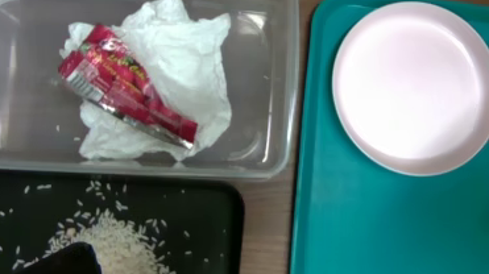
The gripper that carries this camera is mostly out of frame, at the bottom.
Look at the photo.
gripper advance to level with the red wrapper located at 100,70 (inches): 11
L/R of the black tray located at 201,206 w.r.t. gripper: left
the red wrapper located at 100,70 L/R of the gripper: left
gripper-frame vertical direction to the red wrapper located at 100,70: down
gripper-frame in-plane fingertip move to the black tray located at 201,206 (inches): left by 4, down by 8
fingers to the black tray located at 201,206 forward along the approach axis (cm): 27
